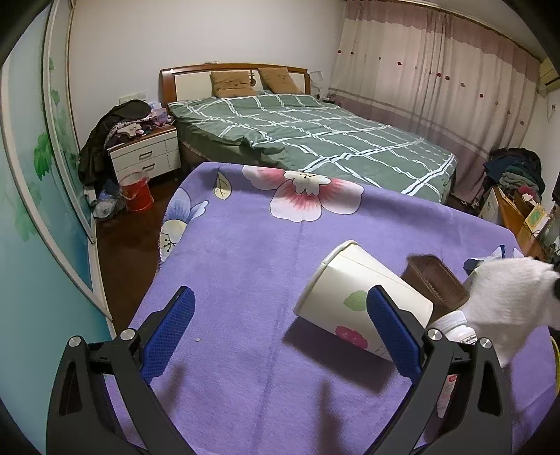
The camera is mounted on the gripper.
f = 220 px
**Question:** Please determine how far apart the spot at (280, 316) and the spot at (418, 167) are.
A. 590 mm
B. 1131 mm
**Answer:** B. 1131 mm

**Question:** Does the camera see the spot at (257, 148) at a greater distance than the spot at (280, 316)?
A. Yes
B. No
**Answer:** A. Yes

**Question:** Estimate depth: the spot at (194, 125).
A. 3212 mm
B. 1300 mm
C. 827 mm
D. 2043 mm
**Answer:** B. 1300 mm

**Question:** Which one is farther, camera-wise: the spot at (418, 167) or the spot at (121, 253)?
A. the spot at (121, 253)
B. the spot at (418, 167)
**Answer:** A. the spot at (121, 253)

